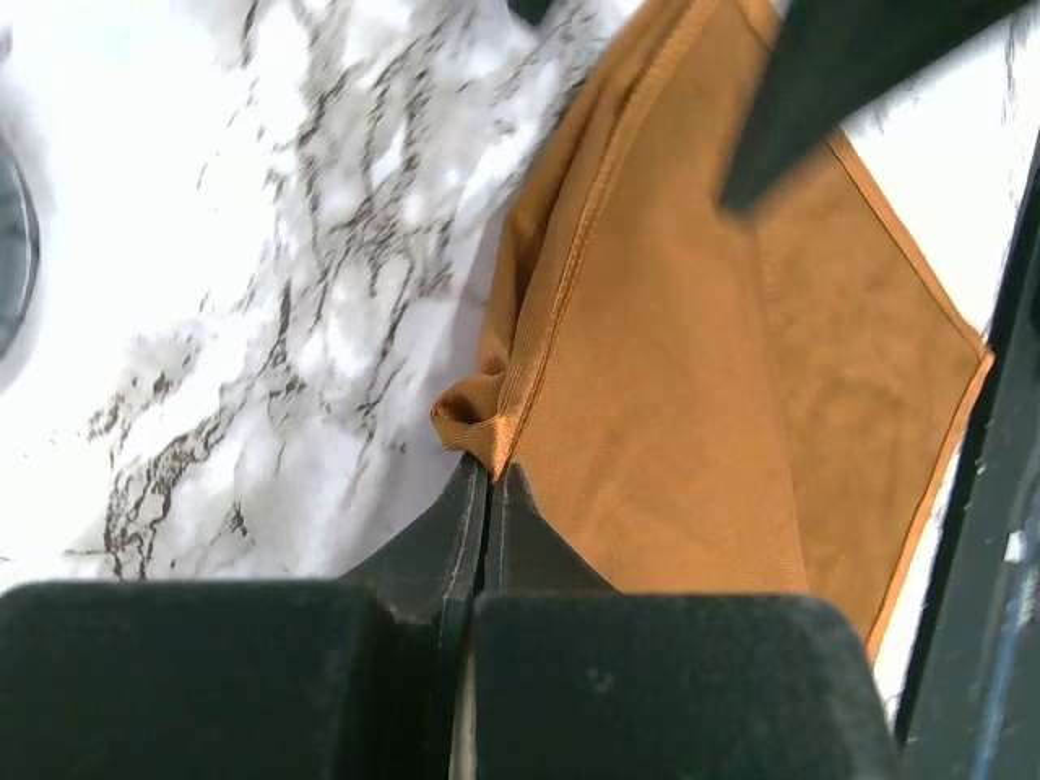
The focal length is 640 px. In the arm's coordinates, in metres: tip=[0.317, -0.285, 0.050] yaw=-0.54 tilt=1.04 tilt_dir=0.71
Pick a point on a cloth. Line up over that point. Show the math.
Cloth: at (727, 398)
Where the gripper would land: (446, 474)
Gap right in the picture ≈ 0.104 m
Gap up in the picture ≈ 0.025 m
Picture right, in the arm's axes = (cos(yaw), sin(yaw)) = (cos(-0.54), sin(-0.54)) = (0.858, -0.514)
Picture up, in the arm's axes = (-sin(yaw), cos(yaw)) = (0.514, 0.858)
Move = gap right · picture right + gap up · picture up = 0.104 · (0.858, -0.514) + 0.025 · (0.514, 0.858) = (0.102, -0.032) m
Goal = tip + move = (0.317, -0.285) + (0.102, -0.032) = (0.419, -0.317) m
Length of the move = √(0.102² + (-0.032)²) = 0.107 m
Lined up before moving (within 0.02 m)? 0.107 ≥ 0.02, so no
